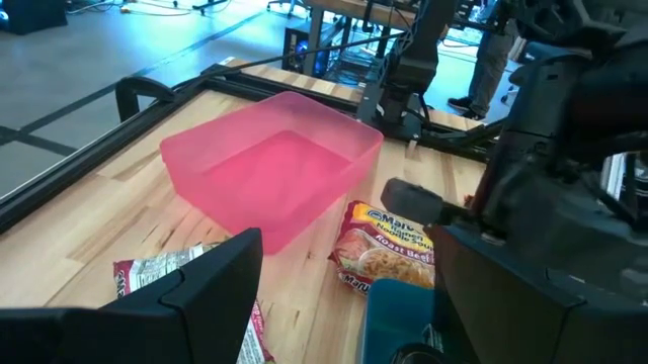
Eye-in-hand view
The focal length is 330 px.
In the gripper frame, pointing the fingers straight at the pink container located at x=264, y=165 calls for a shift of 4.1 inches left and 3.3 inches down.
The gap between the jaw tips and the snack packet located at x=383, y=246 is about 9.5 inches.
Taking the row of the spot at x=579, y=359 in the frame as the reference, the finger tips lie above it.
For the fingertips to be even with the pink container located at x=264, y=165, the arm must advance 14.7 inches.
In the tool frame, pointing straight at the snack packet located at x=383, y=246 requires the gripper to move down.
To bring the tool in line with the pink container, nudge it left.
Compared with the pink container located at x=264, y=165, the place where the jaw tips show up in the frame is lower.
